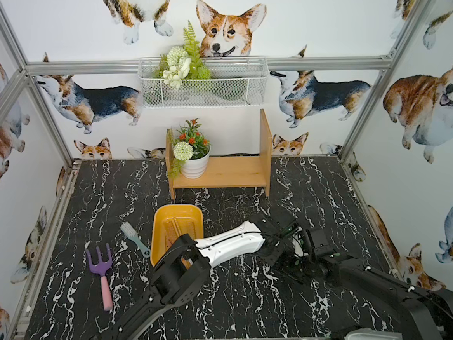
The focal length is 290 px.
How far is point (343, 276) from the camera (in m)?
0.632
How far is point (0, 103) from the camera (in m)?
0.812
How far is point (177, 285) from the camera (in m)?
0.590
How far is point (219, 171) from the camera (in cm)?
109.9
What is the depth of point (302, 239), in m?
0.760
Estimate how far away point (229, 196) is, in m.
1.117
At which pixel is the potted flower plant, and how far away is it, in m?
(191, 147), 0.960 m
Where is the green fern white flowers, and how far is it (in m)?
(179, 63), 0.807 m
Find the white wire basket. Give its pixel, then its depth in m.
(233, 81), 0.862 m
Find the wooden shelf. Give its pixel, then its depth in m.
(184, 171), 1.032 m
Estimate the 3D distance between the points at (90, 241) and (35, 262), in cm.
20.1
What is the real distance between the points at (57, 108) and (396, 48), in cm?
116.6
